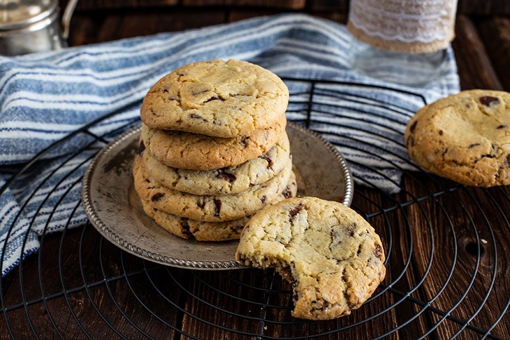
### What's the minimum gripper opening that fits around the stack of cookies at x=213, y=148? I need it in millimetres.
91

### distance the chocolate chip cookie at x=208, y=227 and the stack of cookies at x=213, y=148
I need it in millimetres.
50

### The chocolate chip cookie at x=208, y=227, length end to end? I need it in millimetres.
79

